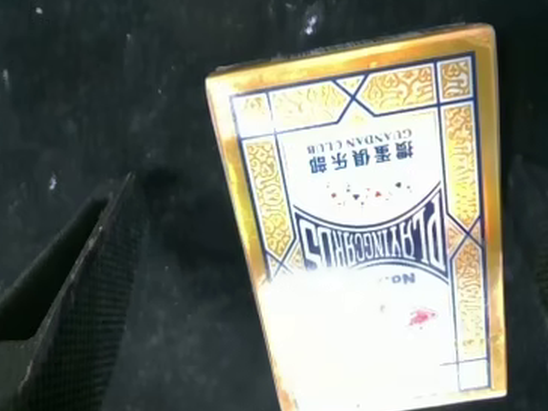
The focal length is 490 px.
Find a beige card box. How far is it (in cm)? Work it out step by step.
Position in the image: (357, 125)
Edges: (244, 246), (500, 208)
Apparent size = sqrt((500 - 244)**2 + (246 - 208)**2) = 259 px
True size ~ 6.1 cm
Depth = focal length * true size / apparent size = 490 * 6.1 / 259 = 11.5 cm
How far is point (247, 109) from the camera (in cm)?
10.6
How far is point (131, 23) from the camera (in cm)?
11.7
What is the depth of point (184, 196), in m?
0.13
